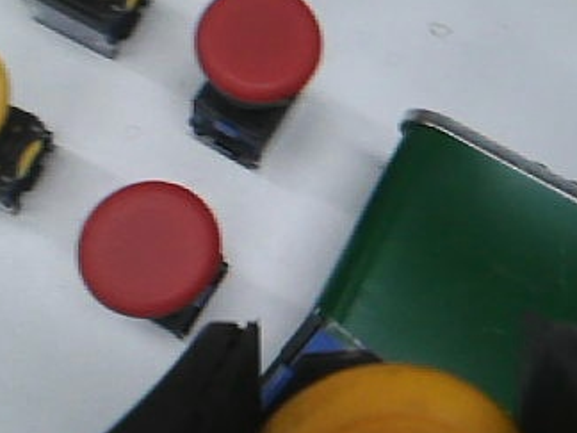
width of the red button at [259, 34]: 37 millimeters
camera-to-red button at [259, 34] distance: 261 millimeters
